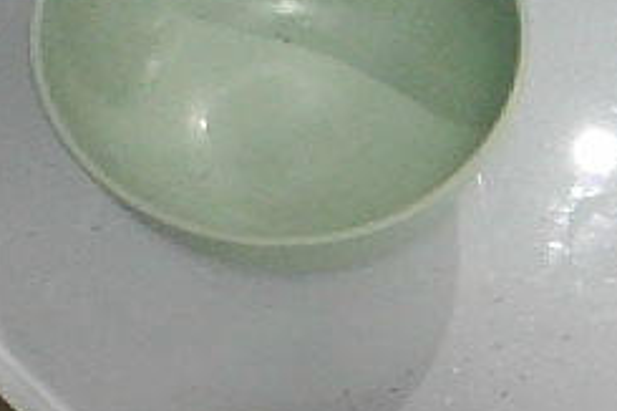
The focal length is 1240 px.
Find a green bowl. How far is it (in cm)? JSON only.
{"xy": [275, 18], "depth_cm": 39.9}
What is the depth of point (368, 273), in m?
0.372
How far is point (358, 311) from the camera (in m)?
0.367
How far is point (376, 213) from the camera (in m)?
0.378
